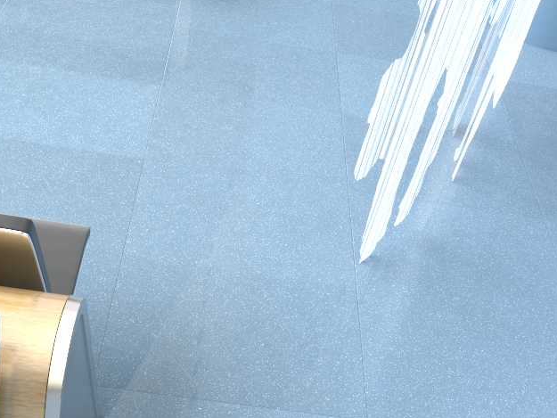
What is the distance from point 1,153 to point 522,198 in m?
1.90

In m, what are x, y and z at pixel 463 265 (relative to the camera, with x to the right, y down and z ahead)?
(0.62, 0.19, 2.67)

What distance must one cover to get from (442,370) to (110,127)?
1.46 meters

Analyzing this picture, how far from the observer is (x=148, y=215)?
2570 mm

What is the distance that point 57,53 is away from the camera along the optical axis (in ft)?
10.5

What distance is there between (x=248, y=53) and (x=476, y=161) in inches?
42.5

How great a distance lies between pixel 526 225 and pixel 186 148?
4.15 ft

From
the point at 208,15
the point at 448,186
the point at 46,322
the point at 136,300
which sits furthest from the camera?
the point at 208,15

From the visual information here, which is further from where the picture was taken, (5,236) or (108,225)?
(108,225)

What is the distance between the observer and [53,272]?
1778mm

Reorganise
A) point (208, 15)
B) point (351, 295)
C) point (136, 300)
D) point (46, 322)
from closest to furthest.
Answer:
1. point (46, 322)
2. point (136, 300)
3. point (351, 295)
4. point (208, 15)

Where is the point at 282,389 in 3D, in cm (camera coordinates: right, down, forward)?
(1, 49, 214)

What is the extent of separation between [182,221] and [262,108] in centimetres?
78

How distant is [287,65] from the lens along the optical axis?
3.45 metres

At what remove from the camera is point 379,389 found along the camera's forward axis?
7.23 feet

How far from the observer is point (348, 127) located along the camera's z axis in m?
3.17

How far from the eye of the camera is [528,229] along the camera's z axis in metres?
2.88

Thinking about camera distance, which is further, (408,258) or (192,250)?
(408,258)

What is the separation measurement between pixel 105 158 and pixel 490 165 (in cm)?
149

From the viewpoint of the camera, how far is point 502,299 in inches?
101

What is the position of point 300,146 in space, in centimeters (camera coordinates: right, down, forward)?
(8, -24, 302)

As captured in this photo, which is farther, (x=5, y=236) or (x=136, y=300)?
(x=136, y=300)

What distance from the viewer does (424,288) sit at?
2550 mm
